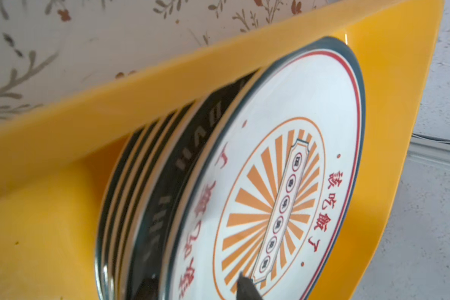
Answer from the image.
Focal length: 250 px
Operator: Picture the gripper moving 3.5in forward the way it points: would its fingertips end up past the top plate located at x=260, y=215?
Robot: Yes.
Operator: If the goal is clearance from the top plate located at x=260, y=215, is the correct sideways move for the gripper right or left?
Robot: Left.
